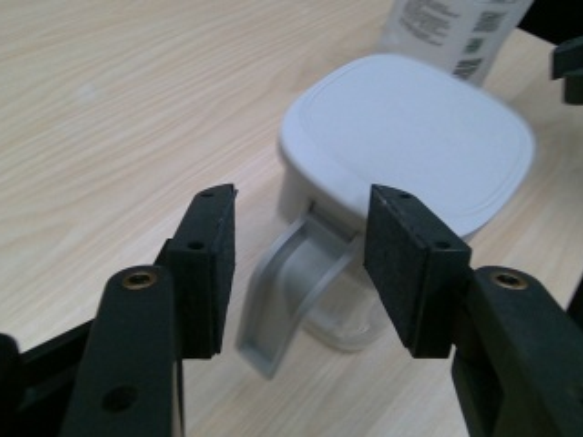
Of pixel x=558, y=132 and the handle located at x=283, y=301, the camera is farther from pixel x=558, y=132.
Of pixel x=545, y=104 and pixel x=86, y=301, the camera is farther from pixel x=545, y=104.
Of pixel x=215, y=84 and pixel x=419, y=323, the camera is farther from pixel x=215, y=84.
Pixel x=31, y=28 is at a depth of 332 mm.
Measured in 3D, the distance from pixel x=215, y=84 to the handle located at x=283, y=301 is 240 mm.
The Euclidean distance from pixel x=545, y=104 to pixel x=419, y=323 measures 384 mm.
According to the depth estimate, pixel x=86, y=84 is 299 mm from the camera.
